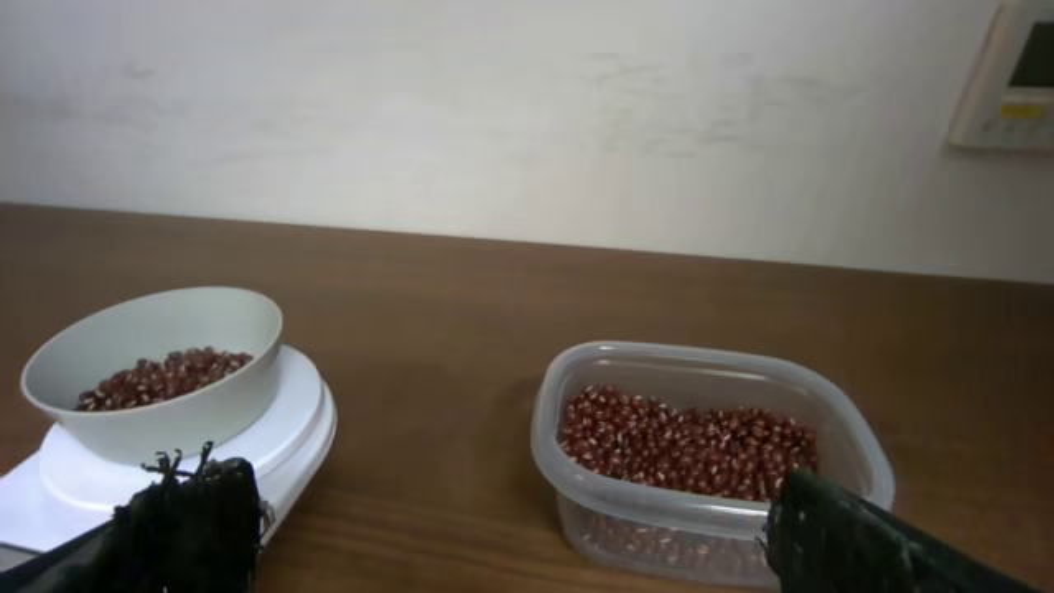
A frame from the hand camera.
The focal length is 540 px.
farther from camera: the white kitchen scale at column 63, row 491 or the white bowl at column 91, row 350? The white bowl.
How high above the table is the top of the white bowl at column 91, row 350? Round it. 8 centimetres.
